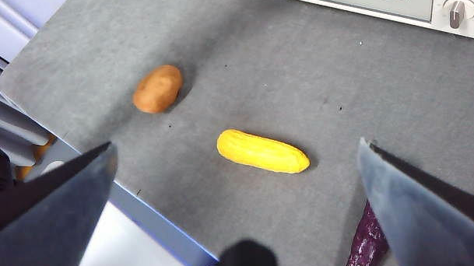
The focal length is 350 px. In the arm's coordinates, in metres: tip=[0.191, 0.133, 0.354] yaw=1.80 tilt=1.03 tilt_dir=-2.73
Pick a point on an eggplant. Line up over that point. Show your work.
Eggplant: at (368, 243)
Spot straight below the gripper: below the picture
Offset right in the picture ≈ 0.048 m
Offset up in the picture ≈ 0.026 m
Picture right, in the arm's axes = (cos(yaw), sin(yaw)) = (cos(1.80), sin(1.80)) = (-0.227, 0.974)
Picture up, in the arm's axes = (-sin(yaw), cos(yaw)) = (-0.974, -0.227)
Move = offset right · picture right + offset up · picture up = 0.048 · (-0.227, 0.974) + 0.026 · (-0.974, -0.227) = (-0.036, 0.041) m
Target = tip + move = (0.191, 0.133) + (-0.036, 0.041) = (0.155, 0.174) m
Length of the move = √((-0.036)² + 0.041²) = 0.055 m
Lined up already (within 0.02 m)? 0.055 ≥ 0.02, so no
